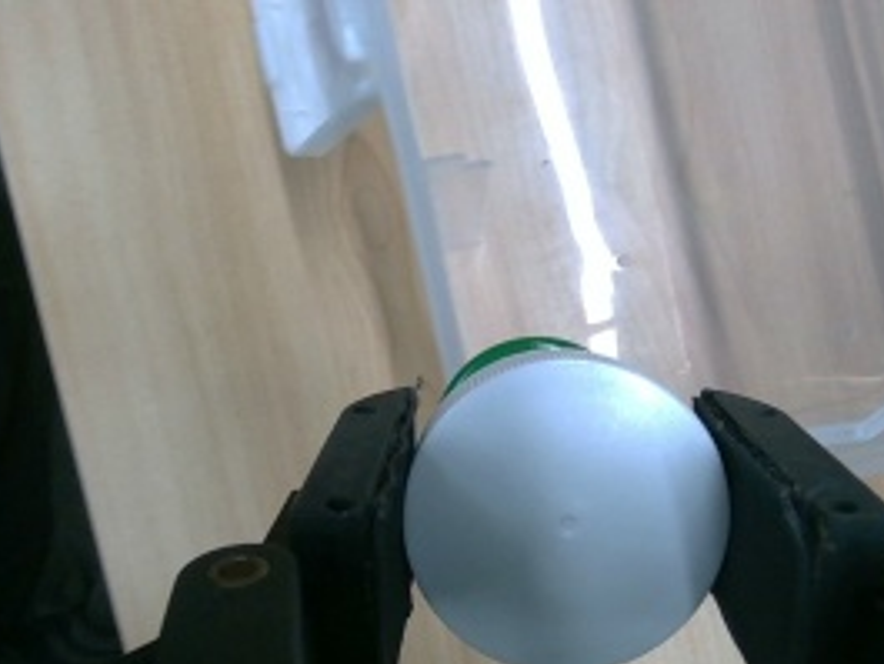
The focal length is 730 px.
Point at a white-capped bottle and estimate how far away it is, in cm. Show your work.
Location: (562, 512)
Edges: (422, 448), (712, 583)
Size in the image = sqrt((712 - 422)^2 + (583 - 448)^2) = 320 px
True size: about 3.9 cm
Distance from the camera = focal length * true size / size in the image = 730 * 3.9 / 320 = 8.9 cm
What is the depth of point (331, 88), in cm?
20.2
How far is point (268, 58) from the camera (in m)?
0.221
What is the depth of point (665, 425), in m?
0.086
